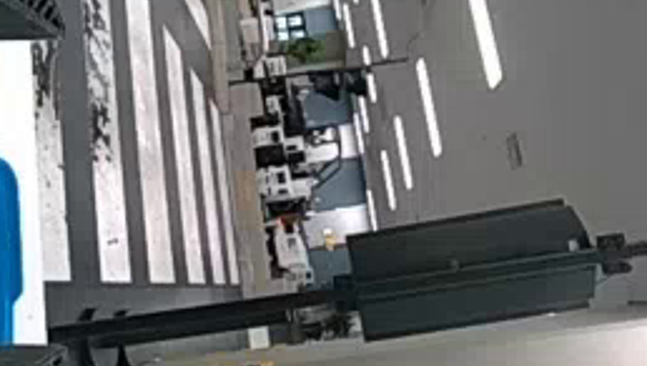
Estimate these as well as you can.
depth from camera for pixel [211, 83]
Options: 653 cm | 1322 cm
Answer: 653 cm
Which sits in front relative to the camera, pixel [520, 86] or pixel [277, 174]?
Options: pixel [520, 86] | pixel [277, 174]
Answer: pixel [520, 86]
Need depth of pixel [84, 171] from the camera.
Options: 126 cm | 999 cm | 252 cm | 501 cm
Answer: 252 cm
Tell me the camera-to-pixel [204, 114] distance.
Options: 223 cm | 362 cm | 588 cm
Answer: 588 cm
